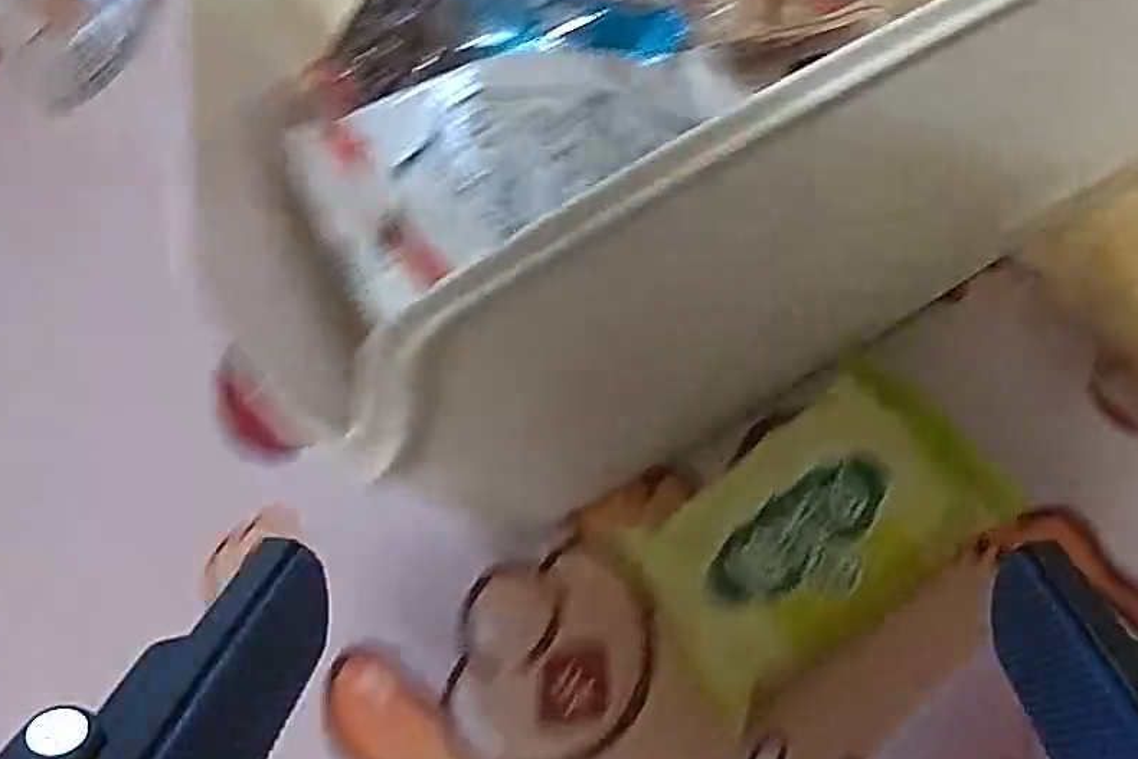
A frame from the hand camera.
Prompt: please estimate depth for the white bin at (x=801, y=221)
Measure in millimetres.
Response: Looks like 142 mm.

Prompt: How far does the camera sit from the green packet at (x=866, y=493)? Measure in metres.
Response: Approximately 0.158 m.

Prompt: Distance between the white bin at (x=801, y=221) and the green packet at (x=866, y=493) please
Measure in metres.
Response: Approximately 0.053 m.

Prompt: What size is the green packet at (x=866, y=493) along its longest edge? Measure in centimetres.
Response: My estimate is 6.7 cm.

